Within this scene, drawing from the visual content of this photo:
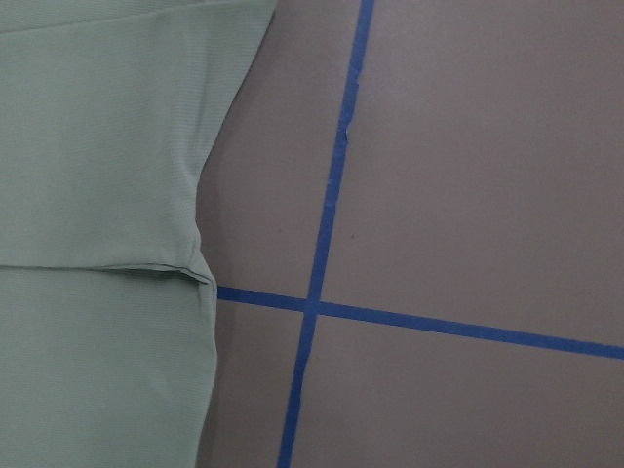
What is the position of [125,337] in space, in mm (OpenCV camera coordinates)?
(-137, 77, 328)

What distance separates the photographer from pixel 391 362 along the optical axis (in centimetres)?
34.1

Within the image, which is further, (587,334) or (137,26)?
(587,334)

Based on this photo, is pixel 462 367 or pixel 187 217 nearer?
pixel 187 217

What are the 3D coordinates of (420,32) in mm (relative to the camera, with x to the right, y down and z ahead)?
(81, -151, 340)

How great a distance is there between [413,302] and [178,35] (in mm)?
264

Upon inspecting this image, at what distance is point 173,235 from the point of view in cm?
31.4

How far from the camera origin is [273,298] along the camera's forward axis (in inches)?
13.22

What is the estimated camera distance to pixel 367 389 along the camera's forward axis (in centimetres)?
34.0

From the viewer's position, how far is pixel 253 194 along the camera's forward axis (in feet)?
1.097

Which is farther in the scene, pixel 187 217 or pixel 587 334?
pixel 587 334

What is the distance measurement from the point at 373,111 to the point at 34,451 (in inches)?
13.82

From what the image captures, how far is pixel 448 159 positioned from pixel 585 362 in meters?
0.192

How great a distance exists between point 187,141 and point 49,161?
0.099 m

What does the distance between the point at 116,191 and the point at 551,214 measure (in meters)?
0.328

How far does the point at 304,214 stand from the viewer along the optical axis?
33.7 centimetres

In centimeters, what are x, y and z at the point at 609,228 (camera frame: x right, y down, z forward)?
(23.1, -0.3, 35.1)

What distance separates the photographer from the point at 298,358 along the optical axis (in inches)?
13.28

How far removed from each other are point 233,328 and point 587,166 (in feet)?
0.979

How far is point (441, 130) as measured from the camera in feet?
1.122

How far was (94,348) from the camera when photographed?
0.327 metres
